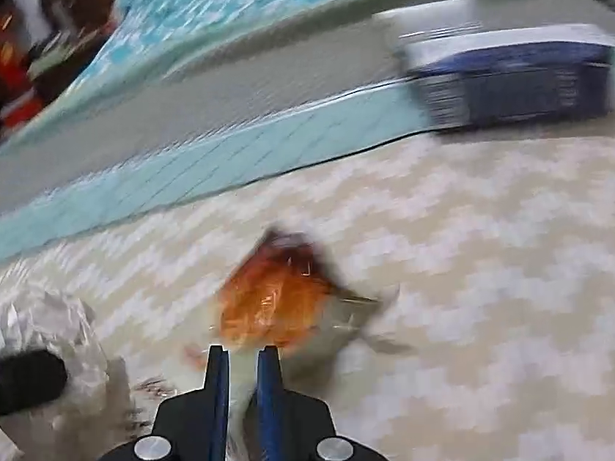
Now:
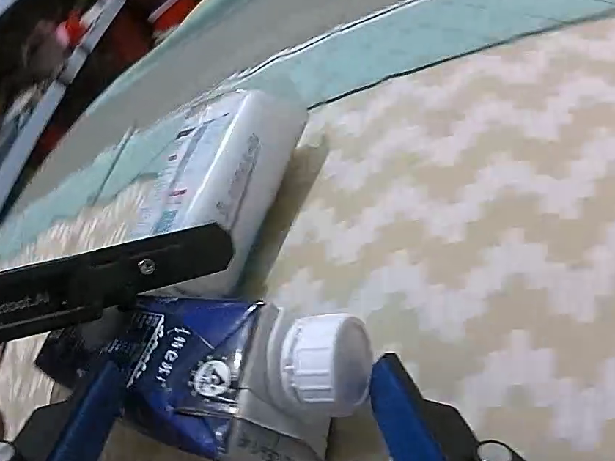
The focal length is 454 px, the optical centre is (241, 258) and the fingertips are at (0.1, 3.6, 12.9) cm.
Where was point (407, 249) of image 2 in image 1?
[132, 342]
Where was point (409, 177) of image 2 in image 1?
[144, 290]
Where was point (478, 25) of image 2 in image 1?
[232, 169]
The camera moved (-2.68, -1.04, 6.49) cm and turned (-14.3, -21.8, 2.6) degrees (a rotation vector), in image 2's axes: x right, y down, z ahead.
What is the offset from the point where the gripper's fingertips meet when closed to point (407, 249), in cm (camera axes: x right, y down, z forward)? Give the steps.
In image 1: (132, 342)
Lens distortion: too large to triangulate
Depth ≈ 15.1 cm
Right of the camera ≈ 5.8 cm
Down from the camera ≈ -0.3 cm
Offset = (right, down, depth) - fingertips = (5.8, -0.3, 15.1) - (0.1, 3.6, 12.9) = (5.7, -3.9, 2.2) cm
Between the fingers? no
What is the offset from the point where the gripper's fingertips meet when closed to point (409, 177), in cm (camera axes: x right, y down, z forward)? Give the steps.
In image 1: (144, 290)
Lens distortion: too large to triangulate
Depth ≈ 16.7 cm
Right of the camera ≈ 6.5 cm
Down from the camera ≈ -3.2 cm
Offset = (right, down, depth) - fingertips = (6.5, -3.2, 16.7) - (0.1, 3.6, 12.9) = (6.4, -6.8, 3.8) cm
Between the fingers? no
